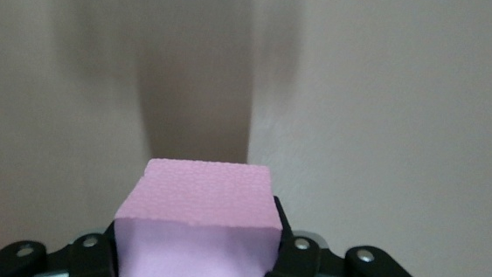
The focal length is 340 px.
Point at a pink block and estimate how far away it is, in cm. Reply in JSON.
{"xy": [199, 226], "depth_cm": 11.5}
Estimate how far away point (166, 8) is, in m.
0.197
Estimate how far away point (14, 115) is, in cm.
21.4
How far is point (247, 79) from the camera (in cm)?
20.7
